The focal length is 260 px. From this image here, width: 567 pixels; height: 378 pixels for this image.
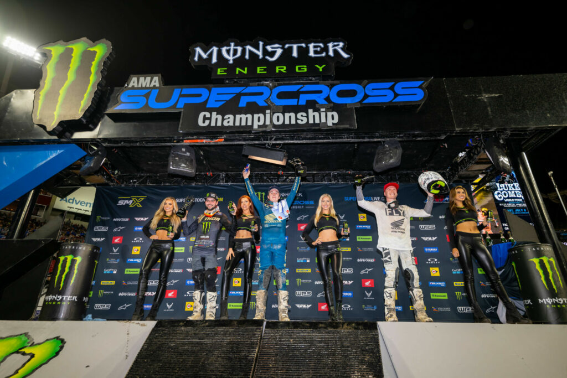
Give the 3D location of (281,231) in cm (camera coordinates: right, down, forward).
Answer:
(-3, 70, 435)

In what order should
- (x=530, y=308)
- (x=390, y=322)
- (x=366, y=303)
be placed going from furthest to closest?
1. (x=366, y=303)
2. (x=530, y=308)
3. (x=390, y=322)

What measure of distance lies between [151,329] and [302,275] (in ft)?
11.9

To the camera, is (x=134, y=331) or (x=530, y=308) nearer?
(x=134, y=331)

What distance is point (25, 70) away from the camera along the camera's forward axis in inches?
381

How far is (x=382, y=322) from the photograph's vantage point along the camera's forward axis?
2590mm

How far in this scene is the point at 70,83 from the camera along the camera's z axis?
4730mm

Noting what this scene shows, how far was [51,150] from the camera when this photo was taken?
4746 millimetres

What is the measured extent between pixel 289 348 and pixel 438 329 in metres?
1.44

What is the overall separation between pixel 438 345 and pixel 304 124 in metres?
3.41

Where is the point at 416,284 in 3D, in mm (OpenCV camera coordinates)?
(1973, 1411, 3922)

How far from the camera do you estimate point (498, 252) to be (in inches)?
187

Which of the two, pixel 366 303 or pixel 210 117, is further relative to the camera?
pixel 366 303

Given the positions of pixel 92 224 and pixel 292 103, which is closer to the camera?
pixel 292 103

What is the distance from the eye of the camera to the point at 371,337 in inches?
93.2

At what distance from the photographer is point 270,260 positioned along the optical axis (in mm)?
4148

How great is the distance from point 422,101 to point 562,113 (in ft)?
7.19

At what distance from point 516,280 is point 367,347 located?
142 inches

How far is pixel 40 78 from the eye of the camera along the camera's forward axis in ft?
15.7

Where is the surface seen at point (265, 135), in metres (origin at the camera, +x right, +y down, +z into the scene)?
(-0.32, -0.93, 4.64)

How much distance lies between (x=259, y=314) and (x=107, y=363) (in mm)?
1927

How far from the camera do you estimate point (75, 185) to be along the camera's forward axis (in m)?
6.82

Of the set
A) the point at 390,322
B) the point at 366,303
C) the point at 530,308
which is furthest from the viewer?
the point at 366,303
